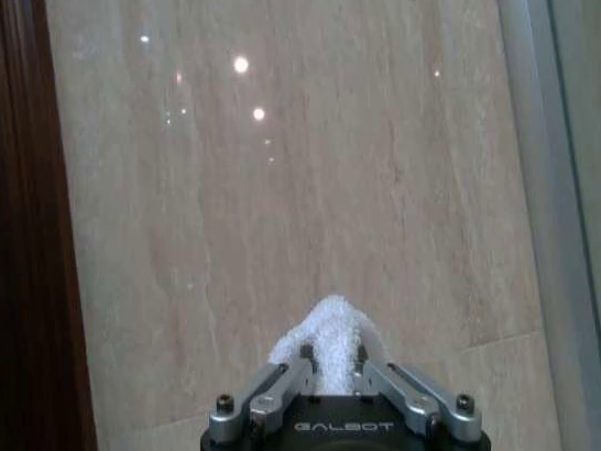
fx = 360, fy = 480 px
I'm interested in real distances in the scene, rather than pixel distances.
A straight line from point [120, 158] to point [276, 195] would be 17.7 cm long.
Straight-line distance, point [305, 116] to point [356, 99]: 6.0 cm.
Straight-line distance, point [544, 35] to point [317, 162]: 26.5 cm.
